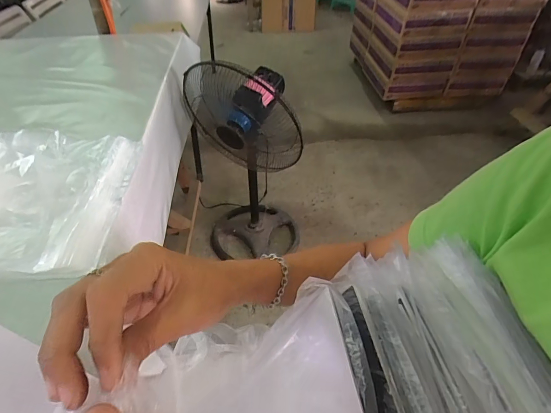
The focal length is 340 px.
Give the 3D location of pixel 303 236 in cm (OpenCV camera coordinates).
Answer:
(11.8, 13.2, 153.1)

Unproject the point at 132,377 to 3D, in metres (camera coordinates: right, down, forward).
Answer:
(-0.069, 0.082, 0.157)

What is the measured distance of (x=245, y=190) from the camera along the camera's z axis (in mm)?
1624

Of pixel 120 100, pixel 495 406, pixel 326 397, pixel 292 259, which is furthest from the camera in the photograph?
pixel 120 100

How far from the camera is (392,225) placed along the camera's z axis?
5.053ft

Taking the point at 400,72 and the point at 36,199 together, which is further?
the point at 400,72

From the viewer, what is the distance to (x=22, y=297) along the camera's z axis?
0.384 metres

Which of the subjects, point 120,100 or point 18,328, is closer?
point 18,328

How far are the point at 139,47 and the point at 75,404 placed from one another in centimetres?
110.1

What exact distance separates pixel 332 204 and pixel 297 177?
0.216 meters

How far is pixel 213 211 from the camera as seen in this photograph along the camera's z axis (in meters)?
1.595

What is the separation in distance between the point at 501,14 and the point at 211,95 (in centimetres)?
150.2

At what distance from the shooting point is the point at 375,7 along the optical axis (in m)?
1.866

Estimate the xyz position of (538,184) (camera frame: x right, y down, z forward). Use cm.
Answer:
(16.0, -1.4, 22.4)

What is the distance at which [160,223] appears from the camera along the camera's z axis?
2.399 ft

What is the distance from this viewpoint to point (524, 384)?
0.199 m

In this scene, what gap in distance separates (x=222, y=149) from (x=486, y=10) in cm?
141.1

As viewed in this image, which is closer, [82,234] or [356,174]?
[82,234]

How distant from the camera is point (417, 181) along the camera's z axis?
5.601ft

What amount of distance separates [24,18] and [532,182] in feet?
6.473

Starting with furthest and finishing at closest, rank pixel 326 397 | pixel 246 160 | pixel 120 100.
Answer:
pixel 246 160 → pixel 120 100 → pixel 326 397

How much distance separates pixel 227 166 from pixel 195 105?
74.2cm

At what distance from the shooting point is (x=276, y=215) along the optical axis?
1521mm
